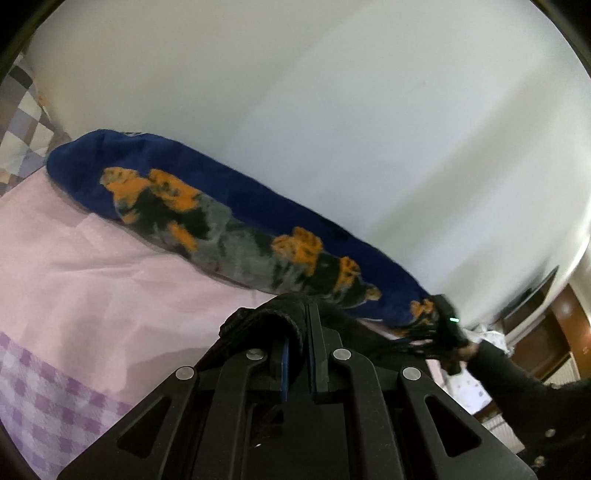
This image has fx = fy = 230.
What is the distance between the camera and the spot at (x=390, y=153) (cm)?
37.7
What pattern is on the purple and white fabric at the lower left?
Checked (gingham)
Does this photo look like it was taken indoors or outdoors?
Indoors
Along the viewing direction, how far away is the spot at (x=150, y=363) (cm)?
14.5
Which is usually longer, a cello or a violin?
A cello is usually longer than a violin.
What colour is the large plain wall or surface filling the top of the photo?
White
